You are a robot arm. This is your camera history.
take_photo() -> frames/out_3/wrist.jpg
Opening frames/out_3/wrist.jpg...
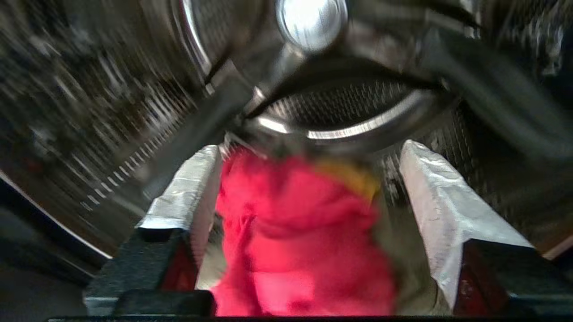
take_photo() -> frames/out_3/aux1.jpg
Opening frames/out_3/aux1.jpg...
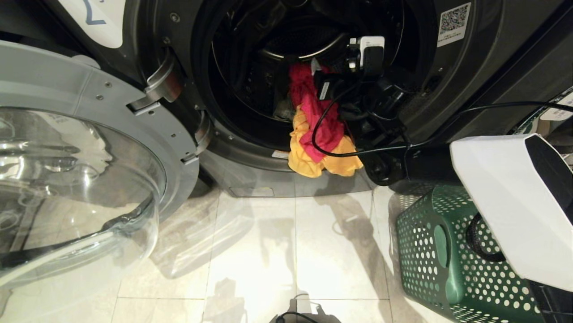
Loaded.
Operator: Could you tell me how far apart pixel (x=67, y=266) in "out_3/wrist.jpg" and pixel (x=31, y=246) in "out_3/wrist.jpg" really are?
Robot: 32 mm
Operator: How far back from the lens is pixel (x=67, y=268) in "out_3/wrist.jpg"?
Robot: 243 mm
